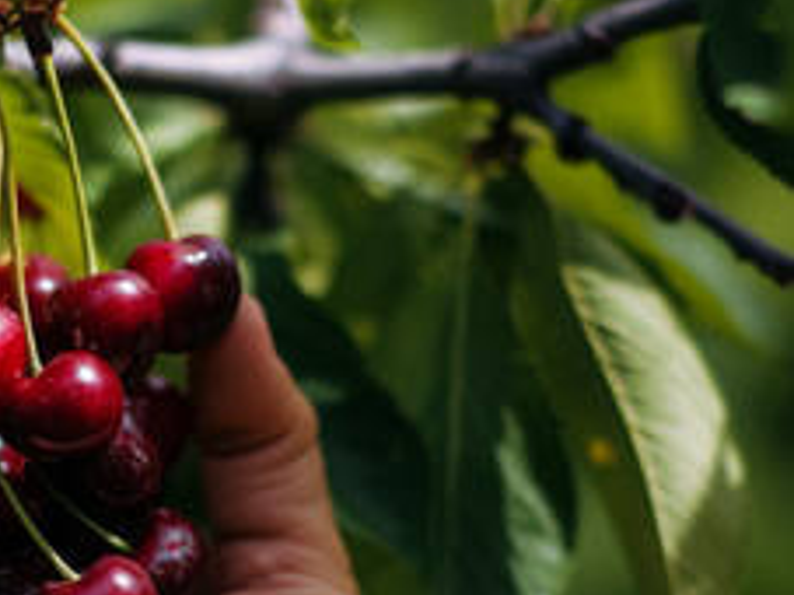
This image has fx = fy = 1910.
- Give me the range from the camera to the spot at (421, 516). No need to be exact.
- 15 inches
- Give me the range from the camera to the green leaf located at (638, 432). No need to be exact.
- 16 inches
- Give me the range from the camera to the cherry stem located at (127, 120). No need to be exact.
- 13 inches
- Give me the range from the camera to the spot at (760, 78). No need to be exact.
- 10 inches
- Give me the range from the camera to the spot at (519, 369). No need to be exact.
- 16 inches
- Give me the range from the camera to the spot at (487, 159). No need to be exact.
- 17 inches
